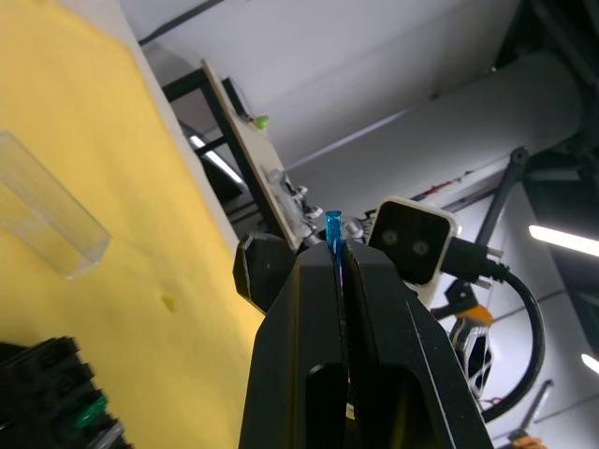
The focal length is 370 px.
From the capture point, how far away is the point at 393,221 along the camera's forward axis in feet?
0.72

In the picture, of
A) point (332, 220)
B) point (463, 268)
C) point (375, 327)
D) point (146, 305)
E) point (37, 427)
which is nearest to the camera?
point (375, 327)

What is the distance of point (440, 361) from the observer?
0.06m

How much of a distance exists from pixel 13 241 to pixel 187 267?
213 millimetres

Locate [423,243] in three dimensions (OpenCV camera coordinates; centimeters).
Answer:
(7.1, 1.2, 21.0)

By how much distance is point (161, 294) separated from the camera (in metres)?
0.33

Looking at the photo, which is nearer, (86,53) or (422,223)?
(422,223)

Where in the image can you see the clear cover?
(47, 220)

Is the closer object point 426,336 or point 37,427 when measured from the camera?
point 426,336

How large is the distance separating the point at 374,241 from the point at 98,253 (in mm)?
184

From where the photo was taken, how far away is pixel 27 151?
0.24 m

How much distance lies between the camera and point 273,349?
0.209ft

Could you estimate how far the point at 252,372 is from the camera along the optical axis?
2.42 inches

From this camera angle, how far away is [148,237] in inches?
14.14

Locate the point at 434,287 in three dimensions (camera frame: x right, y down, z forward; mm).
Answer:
(76, 36, 207)

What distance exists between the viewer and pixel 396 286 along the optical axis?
0.07 metres

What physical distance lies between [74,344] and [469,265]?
0.21 meters
